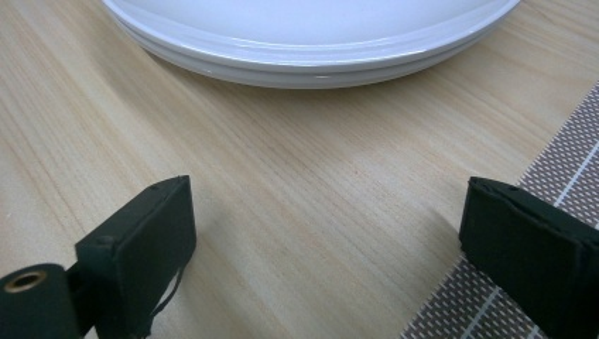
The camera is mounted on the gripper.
- I want the depth gap: how far behind the point at (75, 160) is the point at (574, 52), in inches?
- 0.9 in
- Find the depth of the point at (259, 99). (Unit: inches)
- 5.0 in
- Of the point at (591, 174) and the point at (490, 185), which is a longer way from the camera?
- the point at (591, 174)
- What's the depth of the point at (380, 84) in this frame, in inches?
- 5.2 in
- In this picture, how far from the camera is the point at (305, 43), in inches?
- 5.5 in
- How much distance lies between the point at (380, 84) and the point at (574, 52), point to point, in inches?
- 3.6 in
